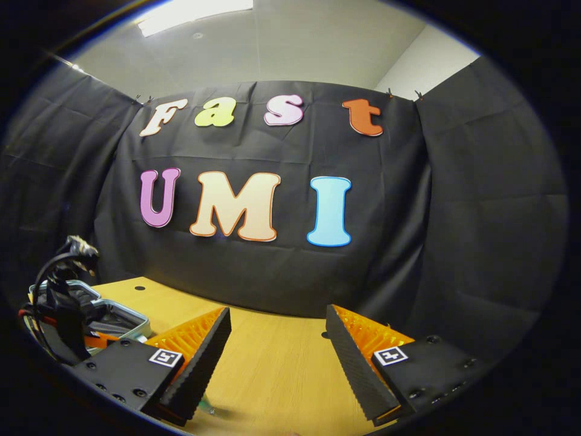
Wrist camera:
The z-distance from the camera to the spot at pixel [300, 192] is 77.3 cm.
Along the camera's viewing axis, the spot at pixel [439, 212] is 64.6 cm out.
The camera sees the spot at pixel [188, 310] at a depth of 60.4 cm.
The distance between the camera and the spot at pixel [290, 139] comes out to 81.2 cm.
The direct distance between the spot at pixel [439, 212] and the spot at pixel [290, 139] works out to 74.4 cm.
